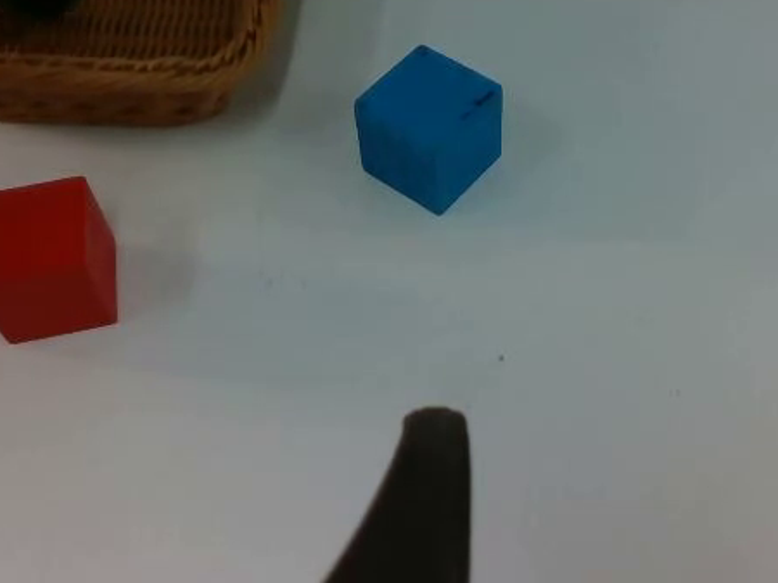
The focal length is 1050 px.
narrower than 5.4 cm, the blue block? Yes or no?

No.

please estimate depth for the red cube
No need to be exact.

Maybe 44 cm.

